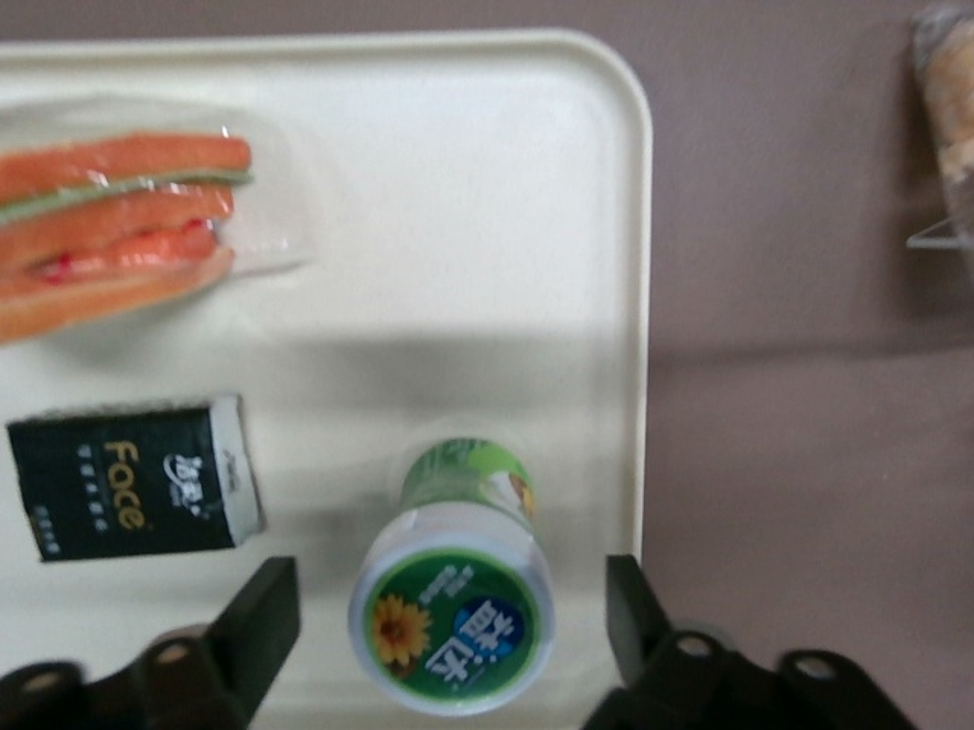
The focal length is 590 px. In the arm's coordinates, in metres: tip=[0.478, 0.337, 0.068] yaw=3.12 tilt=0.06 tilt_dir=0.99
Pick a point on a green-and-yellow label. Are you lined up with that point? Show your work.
Green-and-yellow label: at (451, 616)
Going straight down, the gripper lands at: (457, 567)
Offset right in the picture ~ -0.001 m
Offset up in the picture ~ -0.009 m
Picture right, in the arm's axes = (cos(yaw), sin(yaw)) = (cos(3.12), sin(3.12)) = (-1.000, 0.022)
Picture up, in the arm's axes = (-sin(yaw), cos(yaw)) = (-0.022, -1.000)
Move = offset right * picture right + offset up * picture up = -0.001 * (-1.000, 0.022) + (-0.009) * (-0.022, -1.000) = (0.001, 0.009) m
Goal = tip + move = (0.478, 0.337) + (0.001, 0.009) = (0.479, 0.346) m
Distance to move = sqrt(0.001**2 + 0.009**2) = 0.009 m
Lined up (within 0.02 m)? 0.009 < 0.02, so yes
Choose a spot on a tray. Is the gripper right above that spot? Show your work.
Tray: at (472, 295)
Going straight down, the gripper lands at: (457, 567)
Offset right in the picture ~ 0.002 m
Offset up in the picture ~ 0.068 m
Picture right, in the arm's axes = (cos(yaw), sin(yaw)) = (cos(3.12), sin(3.12)) = (-1.000, 0.022)
Picture up, in the arm's axes = (-sin(yaw), cos(yaw)) = (-0.022, -1.000)
Move = offset right * picture right + offset up * picture up = 0.002 * (-1.000, 0.022) + 0.068 * (-0.022, -1.000) = (-0.003, -0.068) m
Goal = tip + move = (0.478, 0.337) + (-0.003, -0.068) = (0.475, 0.269) m
Distance to move = sqrt((-0.003)**2 + (-0.068)**2) = 0.068 m
Lined up (within 0.02 m)? 0.068 >= 0.02, so no
